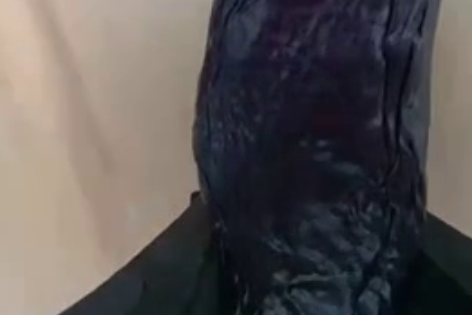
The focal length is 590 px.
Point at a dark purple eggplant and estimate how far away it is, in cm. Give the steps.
Pixel: (322, 57)
Edges: (202, 72), (429, 92)
Size in pixels = √((429 − 202)² + (92 − 72)²) = 228 px
True size ≈ 3.1 cm
Distance = focal length × true size / size in pixels = 590 × 3.1 / 228 = 8.0 cm
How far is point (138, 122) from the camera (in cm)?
12.1
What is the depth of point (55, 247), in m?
0.13
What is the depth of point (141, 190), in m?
0.12
